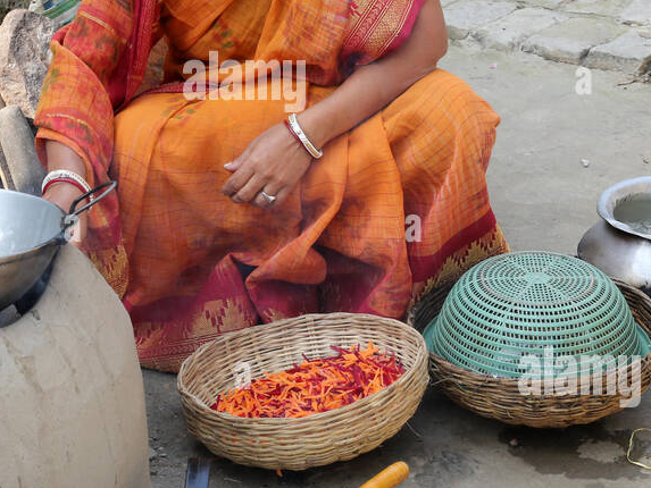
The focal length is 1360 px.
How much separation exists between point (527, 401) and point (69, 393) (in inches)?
39.3

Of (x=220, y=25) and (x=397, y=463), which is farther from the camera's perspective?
(x=220, y=25)

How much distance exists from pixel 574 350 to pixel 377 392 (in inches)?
16.7

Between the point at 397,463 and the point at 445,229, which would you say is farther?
the point at 445,229

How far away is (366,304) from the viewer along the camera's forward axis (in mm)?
3138

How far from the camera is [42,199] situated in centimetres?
245

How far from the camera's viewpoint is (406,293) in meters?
3.12

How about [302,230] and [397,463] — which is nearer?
[397,463]

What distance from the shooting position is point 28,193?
106 inches

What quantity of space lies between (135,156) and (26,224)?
2.00ft

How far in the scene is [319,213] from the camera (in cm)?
304

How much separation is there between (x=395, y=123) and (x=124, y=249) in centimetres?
68

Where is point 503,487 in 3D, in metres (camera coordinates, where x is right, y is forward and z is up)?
(0.35, 2.80, -0.49)

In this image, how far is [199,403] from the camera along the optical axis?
2.73 m

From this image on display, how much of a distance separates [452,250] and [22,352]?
1.30 meters

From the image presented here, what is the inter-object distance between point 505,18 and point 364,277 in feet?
7.20

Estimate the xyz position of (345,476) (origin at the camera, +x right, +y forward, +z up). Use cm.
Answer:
(4, 285, -48)

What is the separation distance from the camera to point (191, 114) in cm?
305

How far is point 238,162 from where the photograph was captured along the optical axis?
9.68ft

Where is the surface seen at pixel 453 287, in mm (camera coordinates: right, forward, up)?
(279, 3012, -94)

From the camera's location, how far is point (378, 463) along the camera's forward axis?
9.44ft
